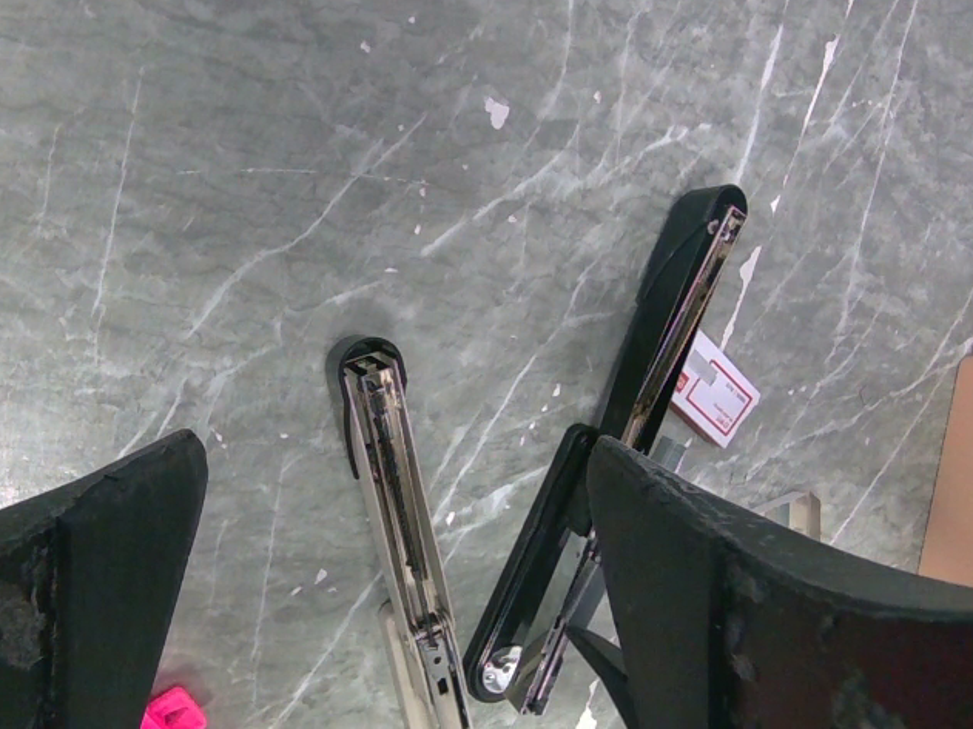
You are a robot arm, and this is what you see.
### Would you need to slide right to line up with the red-and-white box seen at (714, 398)?
a) Yes
b) No
a

### How far ahead, along the approach direction, is the red-and-white box from the gripper fingers?
a) 136 mm
b) 233 mm
c) 80 mm
d) 47 mm
a

